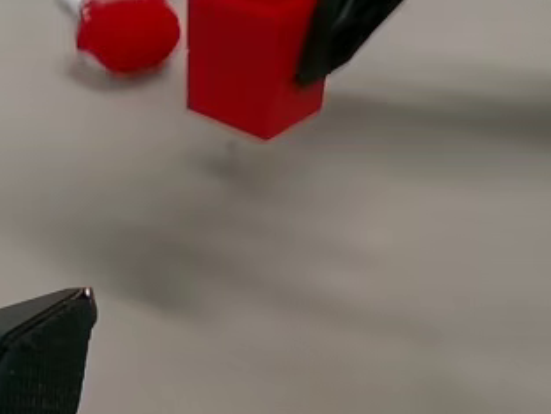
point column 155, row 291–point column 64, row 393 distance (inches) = 5.9
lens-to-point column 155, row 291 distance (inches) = 9.3
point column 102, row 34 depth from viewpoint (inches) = 14.6
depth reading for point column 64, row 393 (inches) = 3.4
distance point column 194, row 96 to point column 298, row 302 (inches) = 3.0
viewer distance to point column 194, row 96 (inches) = 8.8
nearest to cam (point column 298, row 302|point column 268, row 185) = point column 298, row 302
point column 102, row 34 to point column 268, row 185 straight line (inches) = 5.7
